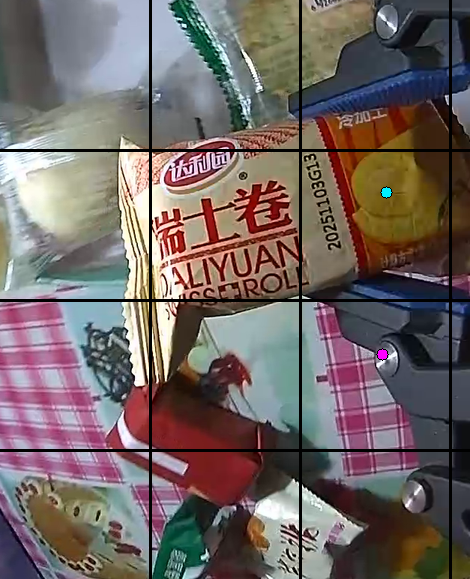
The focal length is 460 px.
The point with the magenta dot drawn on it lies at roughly 87 millimetres from the camera.
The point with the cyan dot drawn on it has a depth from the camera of 94 millimetres.
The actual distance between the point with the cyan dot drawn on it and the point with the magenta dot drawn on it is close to 34 millimetres.
